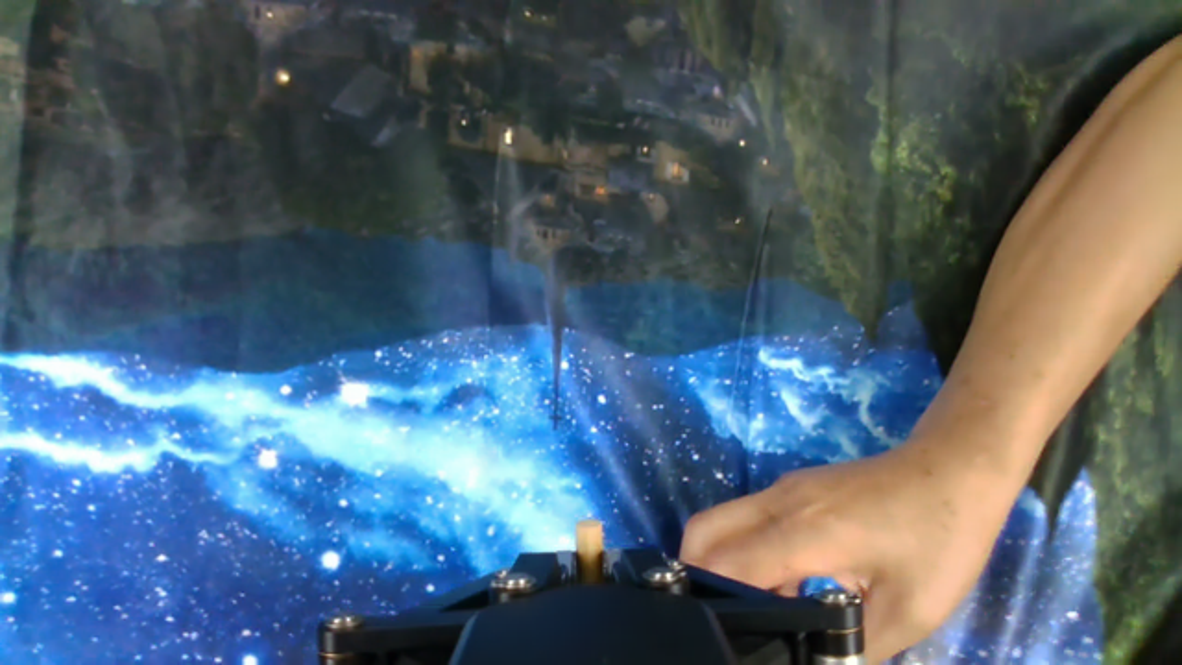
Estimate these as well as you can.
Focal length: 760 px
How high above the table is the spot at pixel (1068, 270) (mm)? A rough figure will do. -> 81mm
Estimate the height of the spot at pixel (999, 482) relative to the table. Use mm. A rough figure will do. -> 110mm
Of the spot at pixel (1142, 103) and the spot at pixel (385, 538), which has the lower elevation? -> The spot at pixel (385, 538)
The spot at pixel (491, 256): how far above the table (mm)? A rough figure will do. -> 0mm
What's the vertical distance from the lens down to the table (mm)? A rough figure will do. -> 430mm
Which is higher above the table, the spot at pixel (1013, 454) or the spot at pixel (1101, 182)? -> The spot at pixel (1013, 454)
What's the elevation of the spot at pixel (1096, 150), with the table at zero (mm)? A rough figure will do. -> 64mm
